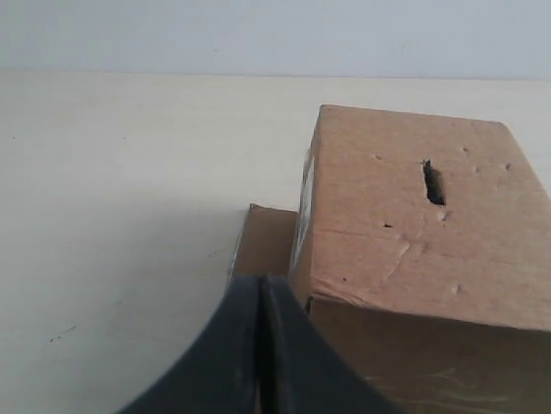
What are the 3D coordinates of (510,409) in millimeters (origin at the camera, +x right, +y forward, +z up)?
(108, 234, -93)

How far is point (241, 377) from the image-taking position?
0.246 feet

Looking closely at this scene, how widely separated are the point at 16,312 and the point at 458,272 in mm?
276

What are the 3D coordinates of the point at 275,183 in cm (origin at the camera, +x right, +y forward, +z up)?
(0.0, 45.2, 2.2)

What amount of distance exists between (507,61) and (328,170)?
0.504 m

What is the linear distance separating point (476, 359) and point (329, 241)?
80 millimetres

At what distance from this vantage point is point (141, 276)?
13.92 inches

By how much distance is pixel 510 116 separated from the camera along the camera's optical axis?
589 mm

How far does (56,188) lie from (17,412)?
21.1cm

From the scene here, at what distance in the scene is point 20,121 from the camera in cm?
51.7

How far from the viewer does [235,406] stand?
6.6cm

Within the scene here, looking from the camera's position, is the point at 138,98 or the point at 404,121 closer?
the point at 404,121

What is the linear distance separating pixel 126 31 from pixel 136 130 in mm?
164

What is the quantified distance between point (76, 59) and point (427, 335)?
572 millimetres

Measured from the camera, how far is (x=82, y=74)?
0.619 meters

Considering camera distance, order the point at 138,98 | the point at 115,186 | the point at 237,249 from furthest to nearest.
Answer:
the point at 138,98
the point at 115,186
the point at 237,249

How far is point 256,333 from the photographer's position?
0.093m

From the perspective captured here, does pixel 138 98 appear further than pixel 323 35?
No

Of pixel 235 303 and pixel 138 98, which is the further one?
pixel 138 98

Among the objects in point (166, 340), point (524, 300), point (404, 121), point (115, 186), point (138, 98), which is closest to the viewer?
point (524, 300)

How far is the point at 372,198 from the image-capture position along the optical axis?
0.267 meters

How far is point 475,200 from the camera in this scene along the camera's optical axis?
0.890 feet

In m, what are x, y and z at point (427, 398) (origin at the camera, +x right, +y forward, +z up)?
(0.071, 0.237, -0.090)
